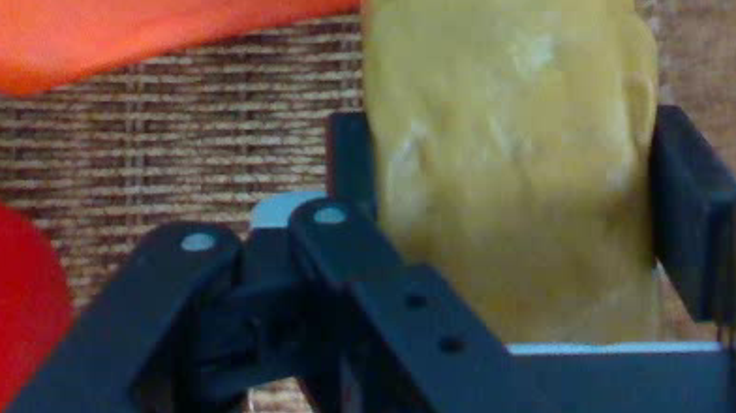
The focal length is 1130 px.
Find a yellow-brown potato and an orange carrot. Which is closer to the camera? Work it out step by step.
Yellow-brown potato: at (511, 64), depth ≈ 17.6 cm
Orange carrot: at (47, 12), depth ≈ 27.6 cm
Comparison: 17.6 < 27.6
Answer: yellow-brown potato
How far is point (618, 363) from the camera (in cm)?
11.5
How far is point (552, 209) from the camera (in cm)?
17.0
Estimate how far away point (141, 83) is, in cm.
31.0
